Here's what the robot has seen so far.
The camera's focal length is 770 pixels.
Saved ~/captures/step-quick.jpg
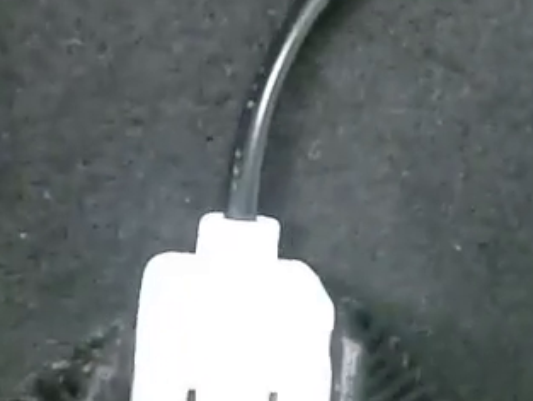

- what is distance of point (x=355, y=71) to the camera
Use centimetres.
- about 12.6cm
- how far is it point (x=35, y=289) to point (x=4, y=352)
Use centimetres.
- about 1.3cm
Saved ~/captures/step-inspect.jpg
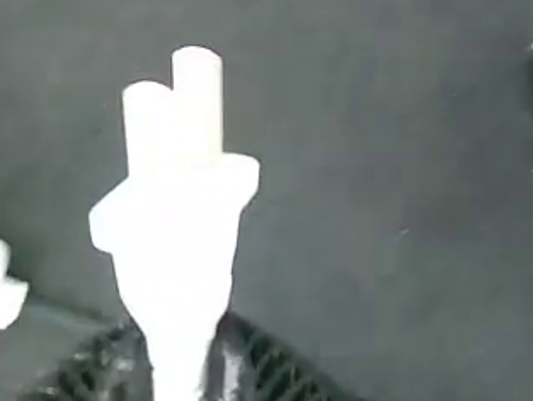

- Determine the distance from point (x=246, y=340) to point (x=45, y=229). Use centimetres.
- about 10.0cm
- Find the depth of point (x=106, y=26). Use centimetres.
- about 19.2cm
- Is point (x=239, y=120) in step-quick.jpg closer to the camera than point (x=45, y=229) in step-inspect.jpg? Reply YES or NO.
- YES
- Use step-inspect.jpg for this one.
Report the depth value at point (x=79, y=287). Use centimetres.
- about 21.2cm
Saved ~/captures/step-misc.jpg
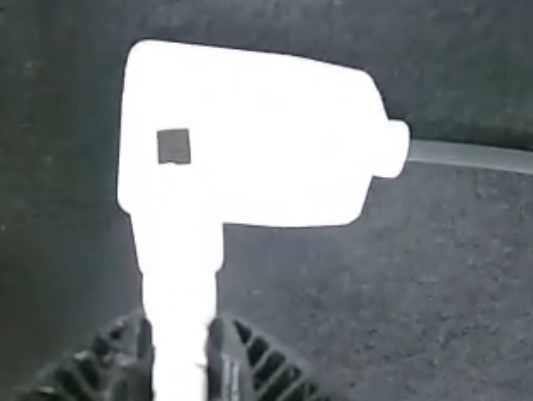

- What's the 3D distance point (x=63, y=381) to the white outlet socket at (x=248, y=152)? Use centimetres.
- about 5.5cm
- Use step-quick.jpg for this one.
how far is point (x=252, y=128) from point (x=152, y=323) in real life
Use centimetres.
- about 3.4cm
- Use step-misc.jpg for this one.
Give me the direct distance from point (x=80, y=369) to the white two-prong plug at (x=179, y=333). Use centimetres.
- about 2.1cm
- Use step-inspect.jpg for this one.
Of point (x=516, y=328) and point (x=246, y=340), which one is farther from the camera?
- point (x=516, y=328)
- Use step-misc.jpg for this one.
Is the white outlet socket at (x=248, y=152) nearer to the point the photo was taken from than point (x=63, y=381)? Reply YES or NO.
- NO
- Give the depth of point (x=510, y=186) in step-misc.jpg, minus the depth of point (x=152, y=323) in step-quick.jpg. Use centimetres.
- 5.7cm
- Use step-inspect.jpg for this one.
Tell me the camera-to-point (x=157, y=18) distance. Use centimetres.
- about 19.2cm
